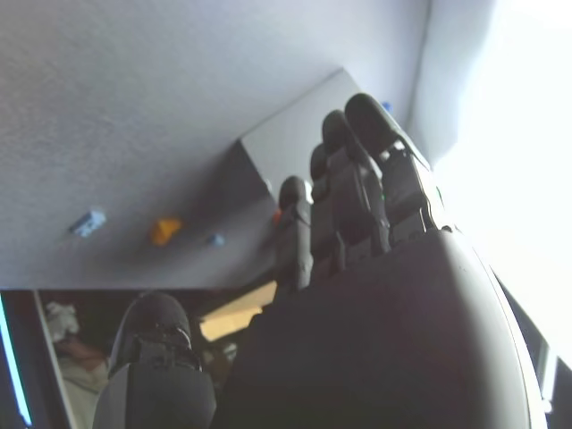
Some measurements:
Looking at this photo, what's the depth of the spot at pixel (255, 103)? roughly 306 mm
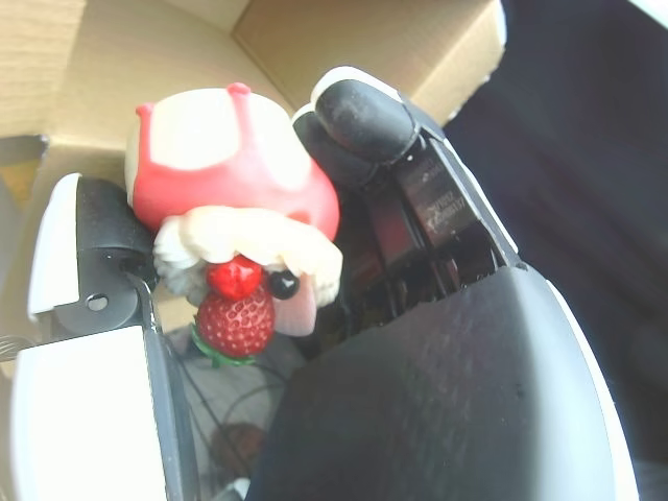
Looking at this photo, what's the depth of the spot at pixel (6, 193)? roughly 270 mm
